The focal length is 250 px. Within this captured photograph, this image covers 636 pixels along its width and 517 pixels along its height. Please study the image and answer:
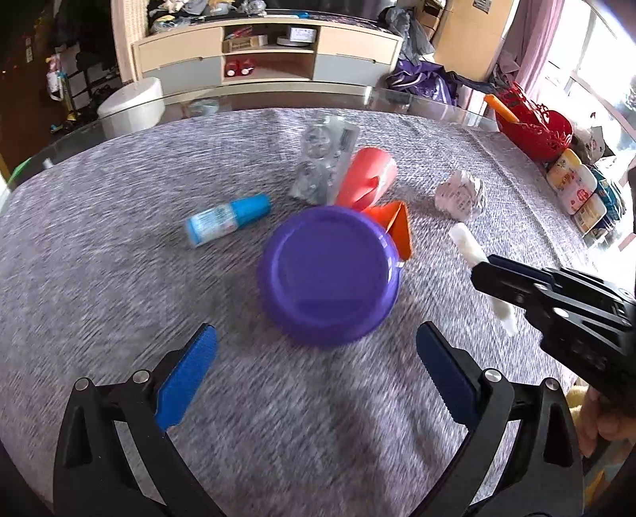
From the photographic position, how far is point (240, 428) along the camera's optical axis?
3.62 inches

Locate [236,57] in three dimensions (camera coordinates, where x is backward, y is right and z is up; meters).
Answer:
(-0.976, -0.458, 1.115)

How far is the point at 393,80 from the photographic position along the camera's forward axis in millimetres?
1126

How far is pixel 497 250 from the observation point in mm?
180

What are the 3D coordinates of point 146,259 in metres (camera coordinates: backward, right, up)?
(-0.130, -0.112, -0.002)

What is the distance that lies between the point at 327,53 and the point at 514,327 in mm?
1422

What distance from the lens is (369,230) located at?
117 millimetres

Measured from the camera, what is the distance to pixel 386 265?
0.366 feet

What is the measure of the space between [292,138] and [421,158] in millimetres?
138

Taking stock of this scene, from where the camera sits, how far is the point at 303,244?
11.8 centimetres

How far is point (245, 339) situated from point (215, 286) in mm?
36

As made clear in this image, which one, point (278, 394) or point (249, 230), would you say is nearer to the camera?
point (278, 394)

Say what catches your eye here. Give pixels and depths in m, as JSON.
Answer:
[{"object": "upturned purple bowl", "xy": [327, 274], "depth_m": 0.112}]

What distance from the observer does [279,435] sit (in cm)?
9.3

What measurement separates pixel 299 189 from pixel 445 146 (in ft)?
0.744

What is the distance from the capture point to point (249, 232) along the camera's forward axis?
15.2 centimetres

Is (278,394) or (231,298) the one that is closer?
(278,394)

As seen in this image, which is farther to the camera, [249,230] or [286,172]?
[286,172]
